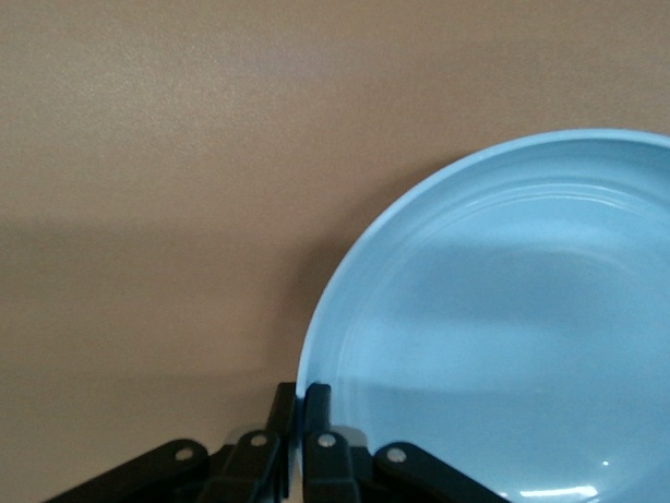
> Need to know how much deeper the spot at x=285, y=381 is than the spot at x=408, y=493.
I'd say 7.5 centimeters.
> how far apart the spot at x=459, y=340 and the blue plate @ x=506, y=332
1.8 centimeters or so.
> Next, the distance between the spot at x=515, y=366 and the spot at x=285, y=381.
I get 9.2 centimeters.
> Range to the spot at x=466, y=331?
Its depth is about 16.3 centimeters.
